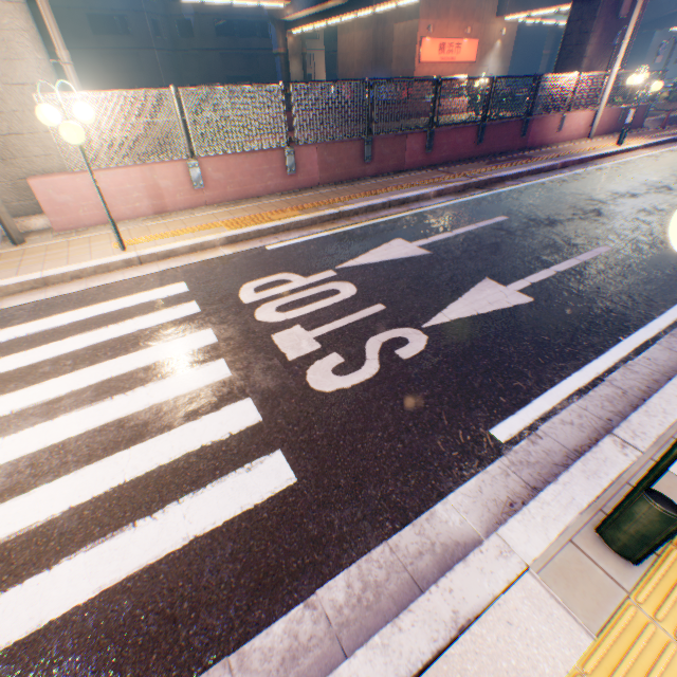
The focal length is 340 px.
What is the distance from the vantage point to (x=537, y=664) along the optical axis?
164 centimetres

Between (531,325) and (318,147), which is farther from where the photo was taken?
(318,147)

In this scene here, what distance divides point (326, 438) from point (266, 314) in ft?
7.24

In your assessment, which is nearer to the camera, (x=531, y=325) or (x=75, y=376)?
(x=75, y=376)

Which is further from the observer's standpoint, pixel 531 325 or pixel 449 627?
pixel 531 325

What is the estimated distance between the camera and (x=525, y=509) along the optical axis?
2227 millimetres

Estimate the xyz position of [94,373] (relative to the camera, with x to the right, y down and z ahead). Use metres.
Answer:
(-2.70, 0.39, 3.74)

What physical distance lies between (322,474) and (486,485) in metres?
1.26

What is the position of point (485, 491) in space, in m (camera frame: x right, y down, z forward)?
(1.10, 1.14, 2.54)

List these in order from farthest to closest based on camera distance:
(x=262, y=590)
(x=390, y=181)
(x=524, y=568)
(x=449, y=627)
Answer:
1. (x=390, y=181)
2. (x=262, y=590)
3. (x=524, y=568)
4. (x=449, y=627)

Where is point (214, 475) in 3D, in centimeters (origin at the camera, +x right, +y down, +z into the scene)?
(-100, 110, 272)

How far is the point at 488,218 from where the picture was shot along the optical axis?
7469 mm

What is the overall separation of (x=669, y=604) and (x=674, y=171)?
13.7 metres

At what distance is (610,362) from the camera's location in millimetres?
3643

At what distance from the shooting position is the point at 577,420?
3.03m

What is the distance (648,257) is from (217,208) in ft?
27.8

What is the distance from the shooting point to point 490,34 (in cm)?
3050

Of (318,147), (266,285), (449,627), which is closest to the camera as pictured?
(449,627)

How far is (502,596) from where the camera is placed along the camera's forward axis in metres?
1.86

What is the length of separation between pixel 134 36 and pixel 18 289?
46.9 m

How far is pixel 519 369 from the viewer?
3594mm

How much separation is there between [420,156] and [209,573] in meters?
11.5

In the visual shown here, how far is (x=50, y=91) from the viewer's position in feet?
22.3
